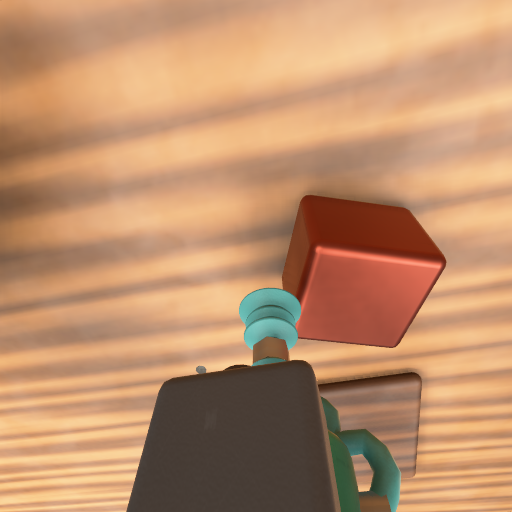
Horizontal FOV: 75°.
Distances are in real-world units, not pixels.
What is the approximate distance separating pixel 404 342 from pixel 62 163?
9.62 inches

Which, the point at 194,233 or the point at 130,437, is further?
the point at 130,437

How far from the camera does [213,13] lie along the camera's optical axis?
0.427 feet

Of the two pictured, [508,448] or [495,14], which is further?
[508,448]

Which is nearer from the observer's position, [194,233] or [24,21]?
[24,21]

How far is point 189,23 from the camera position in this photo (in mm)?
132

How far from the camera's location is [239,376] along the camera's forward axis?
0.064 m

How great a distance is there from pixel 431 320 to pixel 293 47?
0.627 feet

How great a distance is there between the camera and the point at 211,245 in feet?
0.637

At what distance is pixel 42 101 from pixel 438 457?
44.8 cm

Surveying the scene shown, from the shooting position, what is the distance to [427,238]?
150 mm

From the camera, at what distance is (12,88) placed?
0.481 ft

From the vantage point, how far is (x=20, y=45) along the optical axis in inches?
5.39

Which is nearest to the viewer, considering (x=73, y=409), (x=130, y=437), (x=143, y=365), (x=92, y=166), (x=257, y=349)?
(x=257, y=349)

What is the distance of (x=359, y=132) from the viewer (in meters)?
0.156

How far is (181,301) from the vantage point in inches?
8.70

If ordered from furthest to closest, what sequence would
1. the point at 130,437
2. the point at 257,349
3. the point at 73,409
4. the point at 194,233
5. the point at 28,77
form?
1. the point at 130,437
2. the point at 73,409
3. the point at 194,233
4. the point at 28,77
5. the point at 257,349

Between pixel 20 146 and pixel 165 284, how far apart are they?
104mm

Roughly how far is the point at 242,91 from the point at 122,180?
75 mm

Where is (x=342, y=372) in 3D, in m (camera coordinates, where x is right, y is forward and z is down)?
(0.069, 0.264, 0.093)

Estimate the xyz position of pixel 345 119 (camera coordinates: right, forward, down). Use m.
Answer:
(0.041, 0.153, -0.063)

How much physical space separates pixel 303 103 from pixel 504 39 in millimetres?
82

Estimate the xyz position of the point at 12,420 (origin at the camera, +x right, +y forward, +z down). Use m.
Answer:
(-0.229, 0.313, 0.155)
